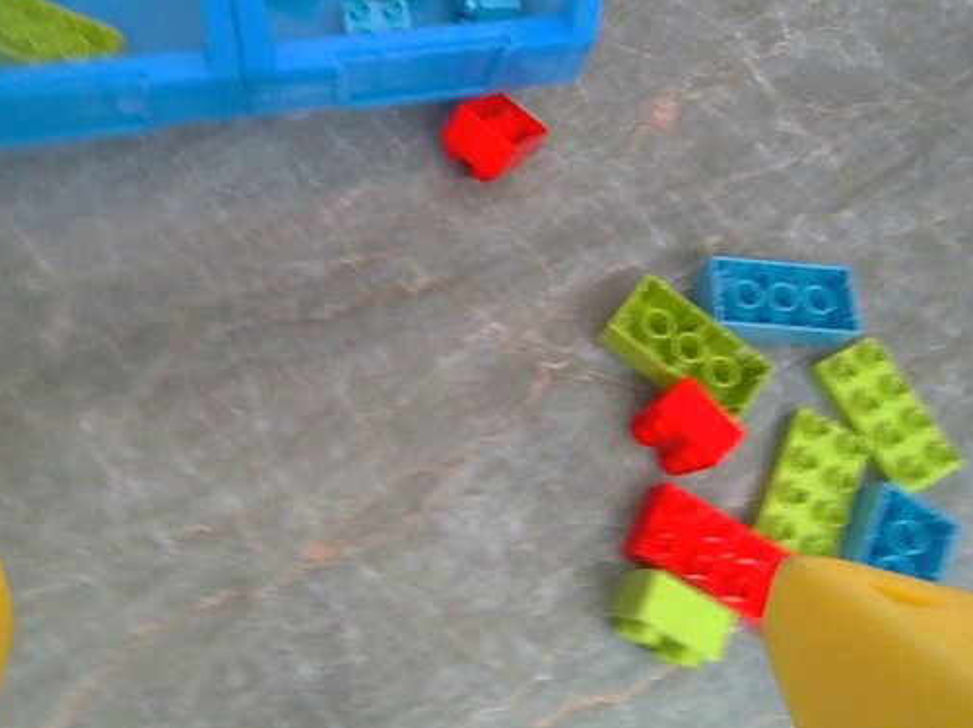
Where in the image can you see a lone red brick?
(494,136)
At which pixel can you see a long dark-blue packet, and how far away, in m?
Long dark-blue packet not visible
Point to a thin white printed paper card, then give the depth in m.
Thin white printed paper card not visible
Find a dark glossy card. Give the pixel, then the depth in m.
Not in frame
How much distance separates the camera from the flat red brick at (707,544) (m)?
0.294 m
